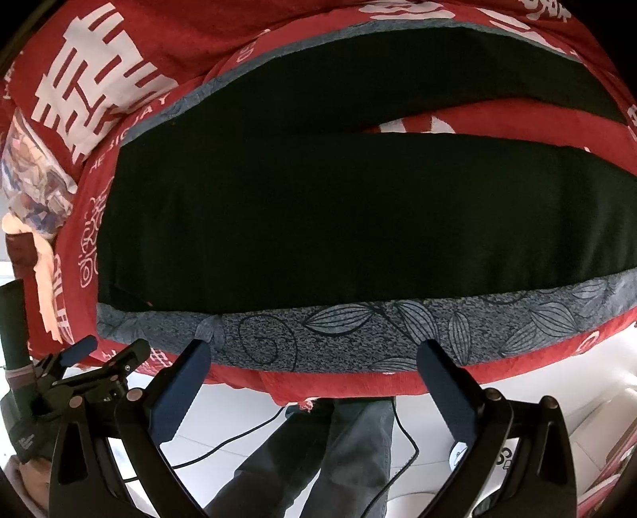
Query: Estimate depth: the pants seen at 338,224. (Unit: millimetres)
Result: About 164mm.
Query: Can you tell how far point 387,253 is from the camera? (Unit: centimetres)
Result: About 15.6cm.
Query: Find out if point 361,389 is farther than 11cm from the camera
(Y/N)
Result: Y.
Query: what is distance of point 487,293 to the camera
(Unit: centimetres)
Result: About 13.8cm.
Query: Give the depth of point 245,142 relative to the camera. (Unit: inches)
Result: About 7.9in.
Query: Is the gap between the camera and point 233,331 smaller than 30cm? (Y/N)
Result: Y.
